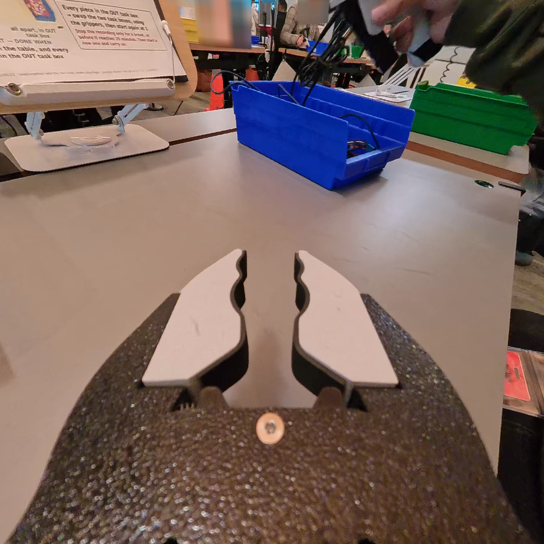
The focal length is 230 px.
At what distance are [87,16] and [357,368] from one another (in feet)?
1.597

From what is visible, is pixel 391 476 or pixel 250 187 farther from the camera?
pixel 250 187

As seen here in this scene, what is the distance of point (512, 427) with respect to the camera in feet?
0.677

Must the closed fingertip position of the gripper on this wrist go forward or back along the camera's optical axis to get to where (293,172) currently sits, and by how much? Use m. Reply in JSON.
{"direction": "forward", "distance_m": 0.279}

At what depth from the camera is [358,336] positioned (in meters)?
0.075

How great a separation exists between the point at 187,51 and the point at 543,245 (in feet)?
4.081

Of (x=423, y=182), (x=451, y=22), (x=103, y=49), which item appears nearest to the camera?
(x=451, y=22)

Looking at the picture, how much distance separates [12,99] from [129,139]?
0.694ft

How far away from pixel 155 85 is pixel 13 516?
460 millimetres

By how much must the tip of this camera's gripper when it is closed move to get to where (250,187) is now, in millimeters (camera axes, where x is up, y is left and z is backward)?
(127, 35, -227)

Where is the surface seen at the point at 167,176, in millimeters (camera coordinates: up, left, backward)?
(154, 169, -368)

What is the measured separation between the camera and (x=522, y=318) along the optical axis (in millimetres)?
294

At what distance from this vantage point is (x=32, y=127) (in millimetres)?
358

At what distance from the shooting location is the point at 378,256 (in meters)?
0.280

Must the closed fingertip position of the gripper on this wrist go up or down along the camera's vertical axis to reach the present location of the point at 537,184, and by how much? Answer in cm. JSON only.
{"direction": "up", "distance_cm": 28.3}

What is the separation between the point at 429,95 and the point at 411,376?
0.818 metres

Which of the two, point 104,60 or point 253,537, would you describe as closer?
point 253,537

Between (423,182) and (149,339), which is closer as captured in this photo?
(149,339)

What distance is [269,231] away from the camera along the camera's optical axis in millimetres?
293

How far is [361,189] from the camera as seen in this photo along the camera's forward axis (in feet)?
1.318

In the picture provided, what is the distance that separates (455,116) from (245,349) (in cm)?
83.4

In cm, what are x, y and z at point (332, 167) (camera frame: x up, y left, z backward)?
(16.4, -9.5, -35.8)

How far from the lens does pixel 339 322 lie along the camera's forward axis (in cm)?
8.0

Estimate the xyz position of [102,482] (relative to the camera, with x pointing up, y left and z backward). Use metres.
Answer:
(-0.038, 0.031, -0.041)

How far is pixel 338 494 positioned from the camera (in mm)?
40

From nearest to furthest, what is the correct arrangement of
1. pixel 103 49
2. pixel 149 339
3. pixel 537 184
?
1. pixel 149 339
2. pixel 103 49
3. pixel 537 184

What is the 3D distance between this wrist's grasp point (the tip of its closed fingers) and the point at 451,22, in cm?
37.6
